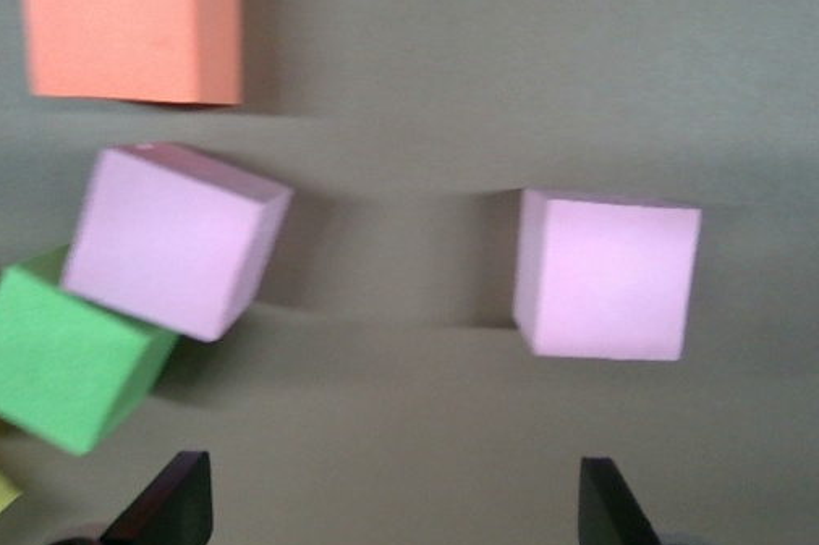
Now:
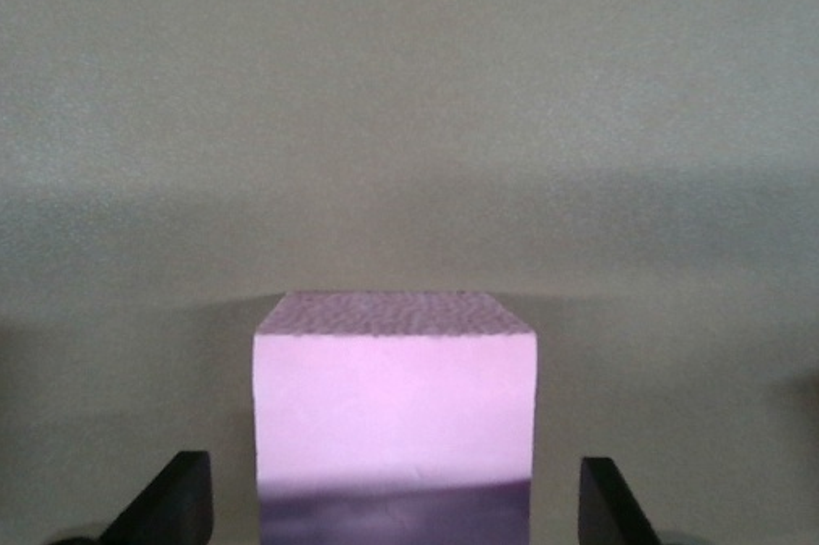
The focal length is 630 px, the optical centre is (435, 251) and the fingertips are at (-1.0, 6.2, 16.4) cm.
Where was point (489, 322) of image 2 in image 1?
[670, 203]
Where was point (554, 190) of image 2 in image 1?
[698, 133]
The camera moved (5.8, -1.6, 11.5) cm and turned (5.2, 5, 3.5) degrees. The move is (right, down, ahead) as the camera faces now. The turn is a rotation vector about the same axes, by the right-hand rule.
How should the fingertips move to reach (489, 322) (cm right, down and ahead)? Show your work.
Same point in image 1: (670, 203)
Lens distortion: small
Without the rotation = (670, 203) rotated by (-5.2, -5, -3.5) degrees = (607, 249)
Shift in x = 607 − 489 = 118 px
Pixels from centre = 607 − 435 = 172 px
Depth = (focal length × move right − pixels from centre × move ahead) ÷ shift = (630 × 5.8 − 172 × 11.5) ÷ 118 = (3654 − 1978) ÷ 118 = 1676 ÷ 118 = 14.2 cm
Right of the camera = (x − centre x) × depth ÷ focal length = (489 − 435) × 14.2 ÷ 630 = 1.2 cm
Down from the camera = (y − centre y) × depth ÷ focal length = (322 − 251) × 14.2 ÷ 630 = 1.6 cm
Offset = (right, down, depth) − fingertips = (1.2, 1.6, 14.2) − (-1.0, 6.2, 16.4) = (2.2, -4.6, -2.2) cm
Would the fingertips close on that exact spot? no
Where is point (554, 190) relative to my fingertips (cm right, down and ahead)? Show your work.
Same point in image 1: (698, 133)
Lens distortion: small
Without the rotation = (698, 133) rotated by (-5.2, -5, -3.5) degrees = (627, 181)
Shift in x = 627 − 554 = 73 px
Pixels from centre = 627 − 435 = 192 px
Depth = (focal length × move right − pixels from centre × move ahead) ÷ shift = (630 × 5.8 − 192 × 11.5) ÷ 73 = (3654 − 2208) ÷ 73 = 1446 ÷ 73 = 19.8 cm
Right of the camera = (x − centre x) × depth ÷ focal length = (554 − 435) × 19.8 ÷ 630 = 3.7 cm
Down from the camera = (y − centre y) × depth ÷ focal length = (190 − 251) × 19.8 ÷ 630 = -1.9 cm
Offset = (right, down, depth) − fingertips = (3.7, -1.9, 19.8) − (-1.0, 6.2, 16.4) = (4.7, -8.1, 3.4) cm
Would the fingertips close on that exact spot? no
